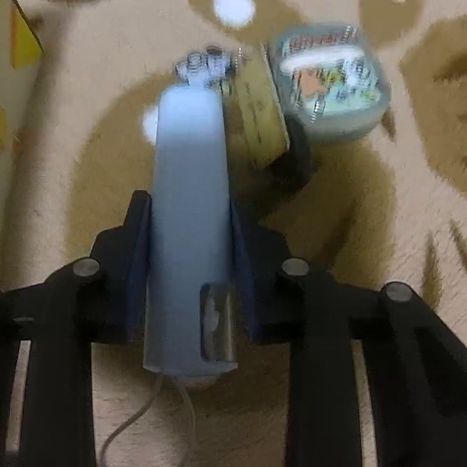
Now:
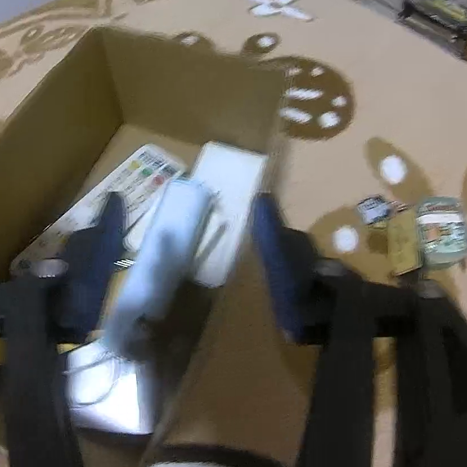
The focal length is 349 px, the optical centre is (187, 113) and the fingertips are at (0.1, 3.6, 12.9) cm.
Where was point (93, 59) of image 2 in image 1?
out of view
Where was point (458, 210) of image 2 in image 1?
[353, 41]
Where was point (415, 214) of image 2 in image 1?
[270, 58]
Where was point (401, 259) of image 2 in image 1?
[260, 138]
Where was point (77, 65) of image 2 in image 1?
out of view
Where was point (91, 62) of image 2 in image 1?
out of view
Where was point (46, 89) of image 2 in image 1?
out of view
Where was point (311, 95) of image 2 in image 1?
out of view
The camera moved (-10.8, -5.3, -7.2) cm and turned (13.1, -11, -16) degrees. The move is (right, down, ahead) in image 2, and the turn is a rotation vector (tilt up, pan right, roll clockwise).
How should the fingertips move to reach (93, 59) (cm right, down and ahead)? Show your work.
Match in image 1: out of view, so can't triangulate
Estimated depth ≈ 24.9 cm
Right of the camera ≈ -7.0 cm
Down from the camera ≈ -3.9 cm
From the fingertips = (right, down, depth) - fingertips = (-7.0, -3.9, 24.9) - (0.1, 3.6, 12.9) = (-7.1, -7.5, 12.0) cm
Between the fingers? no
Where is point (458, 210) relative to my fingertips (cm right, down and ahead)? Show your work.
Match in image 1: (353, 41)
Lens distortion: too large to triangulate
Estimated depth ≈ 21.1 cm
Right of the camera ≈ 22.0 cm
Down from the camera ≈ 7.9 cm
From the fingertips = (right, down, depth) - fingertips = (22.0, 7.9, 21.1) - (0.1, 3.6, 12.9) = (21.9, 4.3, 8.2) cm
Between the fingers? no
